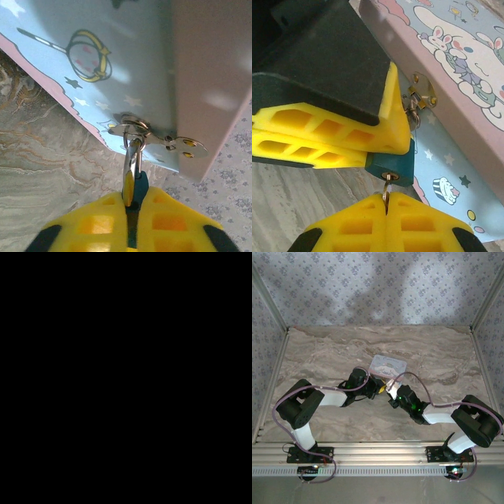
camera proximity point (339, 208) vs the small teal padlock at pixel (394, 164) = small teal padlock at pixel (394, 164)
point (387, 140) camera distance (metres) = 0.080
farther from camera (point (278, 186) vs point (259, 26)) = point (278, 186)
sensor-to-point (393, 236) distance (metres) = 0.060
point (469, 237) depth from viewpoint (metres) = 0.058
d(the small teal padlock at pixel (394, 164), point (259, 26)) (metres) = 0.067
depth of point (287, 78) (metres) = 0.046
